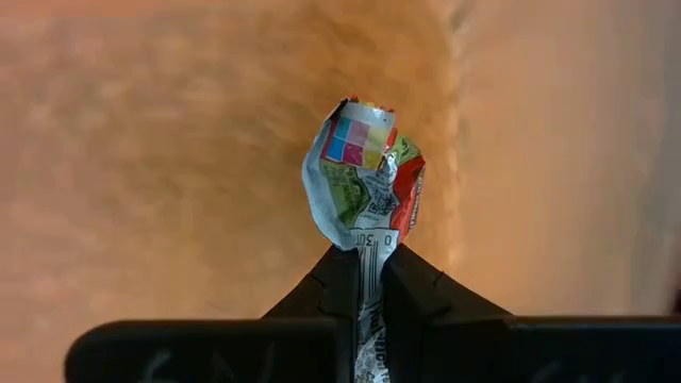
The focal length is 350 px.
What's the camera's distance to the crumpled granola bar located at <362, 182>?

About 85 millimeters.

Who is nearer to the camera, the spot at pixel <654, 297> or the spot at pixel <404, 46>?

The spot at pixel <404, 46>.

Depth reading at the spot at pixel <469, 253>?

About 141 millimeters.

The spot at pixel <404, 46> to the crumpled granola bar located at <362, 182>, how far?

About 51 millimeters.

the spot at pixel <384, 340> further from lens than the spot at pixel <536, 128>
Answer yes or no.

No.

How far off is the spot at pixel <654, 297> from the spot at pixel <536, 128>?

About 111 millimeters.

